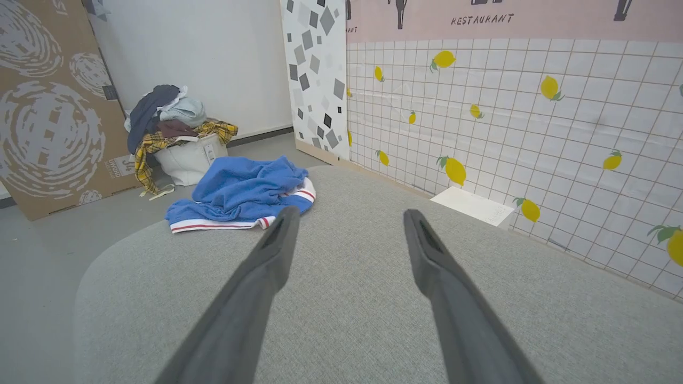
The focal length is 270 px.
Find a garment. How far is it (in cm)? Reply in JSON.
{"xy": [243, 194], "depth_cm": 42.5}
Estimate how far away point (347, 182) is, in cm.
55.0
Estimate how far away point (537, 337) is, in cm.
23.8
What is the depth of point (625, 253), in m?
0.644
